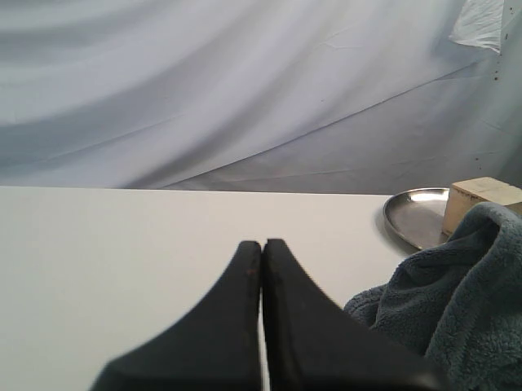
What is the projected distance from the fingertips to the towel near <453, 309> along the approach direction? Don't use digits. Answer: four centimetres
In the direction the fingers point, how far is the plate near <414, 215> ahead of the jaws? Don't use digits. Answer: thirty centimetres
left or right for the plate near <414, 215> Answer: right
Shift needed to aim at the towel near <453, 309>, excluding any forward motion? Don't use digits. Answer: right by eight centimetres and down by four centimetres
